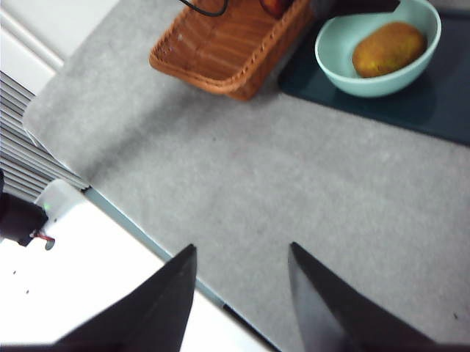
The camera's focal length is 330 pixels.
> how far do the fingers have to go forward to get to the golden oval fruit located at (389, 48)
Roughly is fine. Reply in plain English.
The approach-axis offset between the TCP and the golden oval fruit located at (389, 48) is 26 cm.
> Does the end effector have to travel left to line up with the golden oval fruit located at (389, 48)? True or false?
False.
